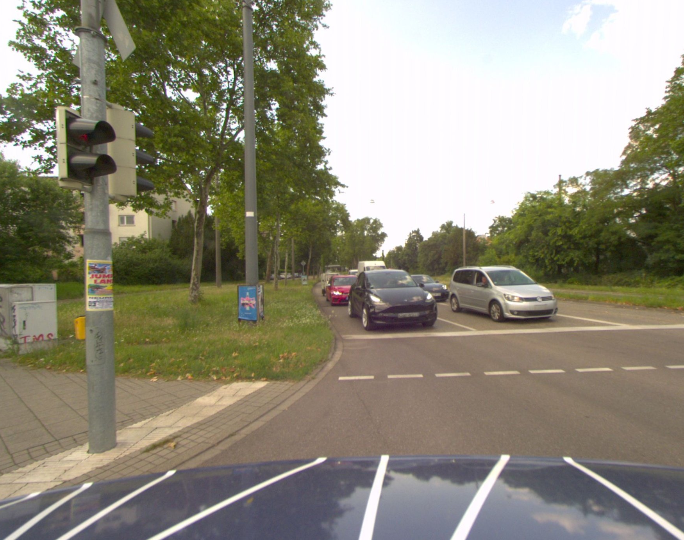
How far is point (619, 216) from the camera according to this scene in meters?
24.8

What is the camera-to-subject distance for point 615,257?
86.8 ft

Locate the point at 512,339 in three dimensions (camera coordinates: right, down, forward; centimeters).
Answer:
(406, 163, 788)

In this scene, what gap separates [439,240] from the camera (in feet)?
226

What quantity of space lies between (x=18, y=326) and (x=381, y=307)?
24.8 ft

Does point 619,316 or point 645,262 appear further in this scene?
point 645,262

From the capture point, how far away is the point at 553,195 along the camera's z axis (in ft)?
91.7

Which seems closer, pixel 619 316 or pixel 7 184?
pixel 619 316

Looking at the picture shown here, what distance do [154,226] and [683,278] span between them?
5322 centimetres

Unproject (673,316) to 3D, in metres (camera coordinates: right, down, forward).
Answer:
(10.34, 1.45, 9.78)

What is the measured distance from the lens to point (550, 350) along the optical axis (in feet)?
22.1

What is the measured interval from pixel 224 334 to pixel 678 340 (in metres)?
10.3

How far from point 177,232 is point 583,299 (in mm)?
48875

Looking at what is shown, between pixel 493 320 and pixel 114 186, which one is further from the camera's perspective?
pixel 493 320

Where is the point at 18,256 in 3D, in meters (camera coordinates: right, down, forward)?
(-19.03, -0.75, 24.07)

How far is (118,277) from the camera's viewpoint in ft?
117

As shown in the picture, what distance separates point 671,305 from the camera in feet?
33.8

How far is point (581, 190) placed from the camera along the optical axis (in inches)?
1145

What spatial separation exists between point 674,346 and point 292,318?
9845 millimetres

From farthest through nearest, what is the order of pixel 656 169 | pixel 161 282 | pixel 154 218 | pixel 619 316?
1. pixel 154 218
2. pixel 161 282
3. pixel 656 169
4. pixel 619 316

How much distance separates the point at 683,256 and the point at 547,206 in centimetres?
1128

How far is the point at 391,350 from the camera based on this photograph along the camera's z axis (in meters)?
7.53

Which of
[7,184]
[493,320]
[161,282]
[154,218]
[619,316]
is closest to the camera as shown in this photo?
[493,320]
